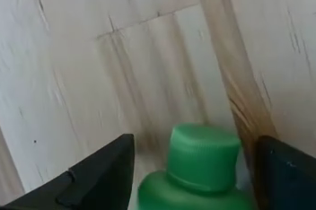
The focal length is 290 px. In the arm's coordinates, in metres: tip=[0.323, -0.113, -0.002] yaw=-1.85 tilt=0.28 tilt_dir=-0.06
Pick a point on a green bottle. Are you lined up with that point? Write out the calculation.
Green bottle: pixel (196, 195)
Going straight down, the gripper lands at: (196, 153)
Gap right in the picture: about 0.000 m
Gap up in the picture: about -0.006 m
Picture right, in the arm's axes = (cos(yaw), sin(yaw)) = (cos(-1.85), sin(-1.85)) = (-0.276, -0.961)
Picture up, in the arm's axes = (-sin(yaw), cos(yaw)) = (0.961, -0.276)
Move = gap right * picture right + gap up * picture up = 0.000 * (-0.276, -0.961) + (-0.006) * (0.961, -0.276) = (-0.006, 0.002) m
Goal = tip + move = (0.323, -0.113) + (-0.006, 0.002) = (0.317, -0.111) m
Distance to move = sqrt((-0.006)^2 + 0.002^2) = 0.006 m
Lined up (within 0.02 m)? 0.006 < 0.02, so yes
